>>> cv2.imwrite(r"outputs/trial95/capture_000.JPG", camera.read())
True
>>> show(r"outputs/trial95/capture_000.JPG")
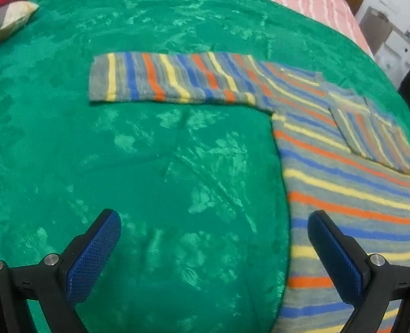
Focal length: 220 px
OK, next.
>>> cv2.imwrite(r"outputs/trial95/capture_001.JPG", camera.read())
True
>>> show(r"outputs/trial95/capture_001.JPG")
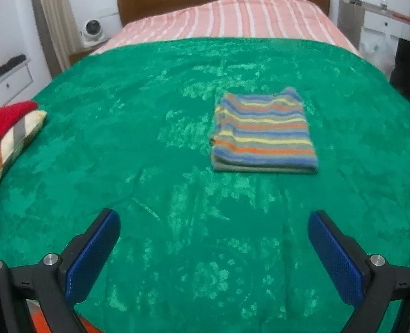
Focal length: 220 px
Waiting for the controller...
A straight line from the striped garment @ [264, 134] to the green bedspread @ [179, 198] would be 207 millimeters long.
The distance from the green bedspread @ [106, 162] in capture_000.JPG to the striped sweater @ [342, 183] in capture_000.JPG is 268 millimeters.
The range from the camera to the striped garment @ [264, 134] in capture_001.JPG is 433 millimeters.
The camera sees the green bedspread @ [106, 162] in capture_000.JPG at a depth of 197 millimeters.
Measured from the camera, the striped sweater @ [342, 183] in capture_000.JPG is 245 millimeters away.
